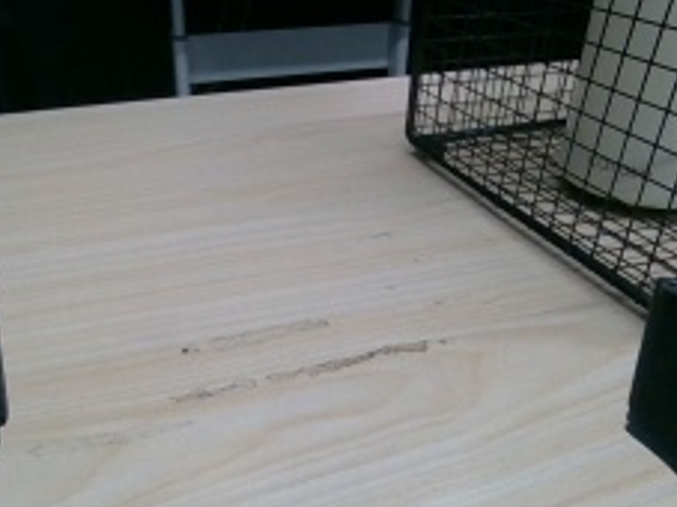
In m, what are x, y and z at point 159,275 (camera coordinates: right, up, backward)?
(-0.083, -0.010, -0.291)

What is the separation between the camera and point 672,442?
0.275ft

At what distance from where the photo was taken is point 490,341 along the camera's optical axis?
258mm

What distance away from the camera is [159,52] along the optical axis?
2.049 meters

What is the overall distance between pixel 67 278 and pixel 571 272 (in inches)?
9.04

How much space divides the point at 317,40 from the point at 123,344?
6.341 feet

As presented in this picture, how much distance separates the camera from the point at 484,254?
0.318m

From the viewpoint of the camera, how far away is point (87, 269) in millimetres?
294

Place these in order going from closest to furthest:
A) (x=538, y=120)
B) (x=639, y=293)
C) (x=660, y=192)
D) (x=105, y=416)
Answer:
(x=105, y=416)
(x=639, y=293)
(x=660, y=192)
(x=538, y=120)

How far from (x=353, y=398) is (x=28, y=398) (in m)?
0.115

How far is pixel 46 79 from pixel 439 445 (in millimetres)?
2009

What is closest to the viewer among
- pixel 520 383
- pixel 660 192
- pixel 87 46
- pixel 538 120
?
pixel 520 383

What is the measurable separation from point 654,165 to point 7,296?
0.322 metres

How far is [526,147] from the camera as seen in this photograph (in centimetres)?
43.6

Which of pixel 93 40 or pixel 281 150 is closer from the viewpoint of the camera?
pixel 281 150

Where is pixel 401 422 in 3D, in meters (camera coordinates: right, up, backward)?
(0.020, -0.055, -0.217)

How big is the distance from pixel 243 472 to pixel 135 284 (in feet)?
0.398

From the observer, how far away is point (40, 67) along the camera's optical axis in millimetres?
1863

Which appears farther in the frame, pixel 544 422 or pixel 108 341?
pixel 108 341

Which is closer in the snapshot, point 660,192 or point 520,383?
point 520,383

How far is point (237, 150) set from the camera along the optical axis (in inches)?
16.98

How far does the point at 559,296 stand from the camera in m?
0.288

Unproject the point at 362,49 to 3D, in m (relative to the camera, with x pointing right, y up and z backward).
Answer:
(0.070, 0.658, -2.109)
